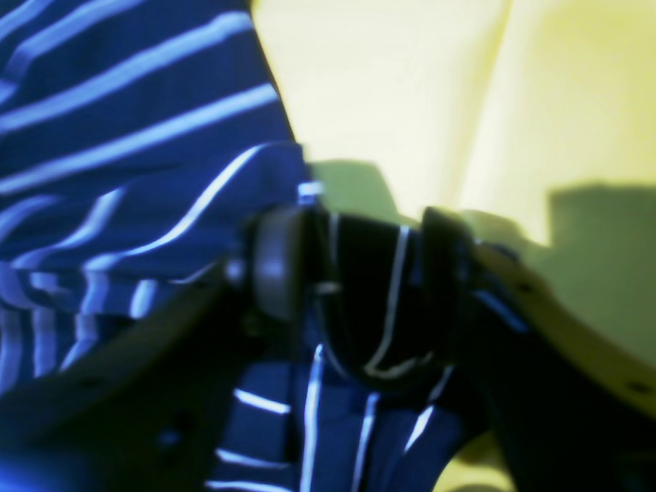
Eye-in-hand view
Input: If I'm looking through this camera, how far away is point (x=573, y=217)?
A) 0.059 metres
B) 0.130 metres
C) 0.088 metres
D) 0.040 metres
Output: B
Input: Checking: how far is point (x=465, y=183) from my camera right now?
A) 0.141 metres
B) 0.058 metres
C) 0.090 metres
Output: A
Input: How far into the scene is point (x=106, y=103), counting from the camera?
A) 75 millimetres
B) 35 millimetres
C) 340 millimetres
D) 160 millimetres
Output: D
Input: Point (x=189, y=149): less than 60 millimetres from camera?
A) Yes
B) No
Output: B
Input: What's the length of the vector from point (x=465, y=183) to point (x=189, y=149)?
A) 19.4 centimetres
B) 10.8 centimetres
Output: B
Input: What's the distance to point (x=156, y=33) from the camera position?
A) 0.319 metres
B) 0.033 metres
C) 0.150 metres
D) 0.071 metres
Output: C
